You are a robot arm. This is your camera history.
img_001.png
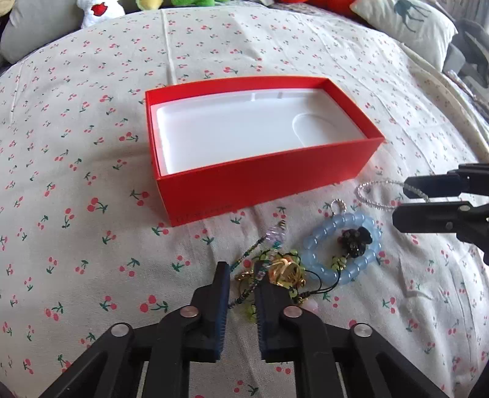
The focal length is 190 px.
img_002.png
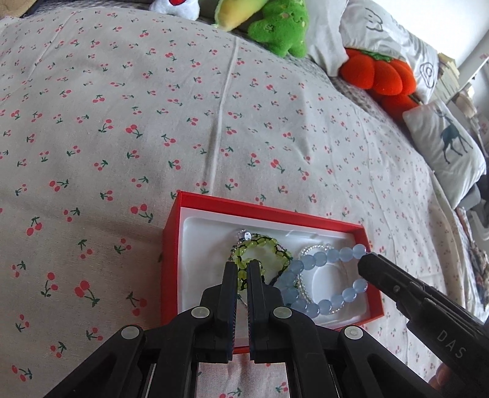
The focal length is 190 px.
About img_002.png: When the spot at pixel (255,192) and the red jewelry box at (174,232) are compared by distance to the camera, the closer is the red jewelry box at (174,232).
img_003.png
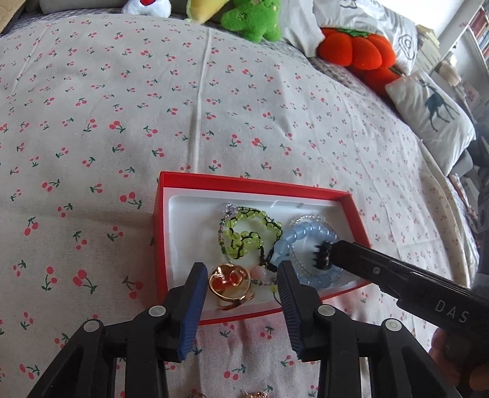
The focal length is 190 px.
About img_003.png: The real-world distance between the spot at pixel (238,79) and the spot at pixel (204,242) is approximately 269 millimeters.
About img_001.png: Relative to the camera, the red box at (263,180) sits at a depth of 151 millimeters.
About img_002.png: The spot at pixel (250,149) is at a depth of 246 millimeters.
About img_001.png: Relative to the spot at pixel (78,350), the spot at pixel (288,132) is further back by 76 millimeters.
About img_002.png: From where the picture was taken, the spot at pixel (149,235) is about 160 millimeters away.
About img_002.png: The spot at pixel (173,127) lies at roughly 217 millimeters from the camera.
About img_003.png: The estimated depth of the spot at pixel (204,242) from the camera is 144 millimeters.
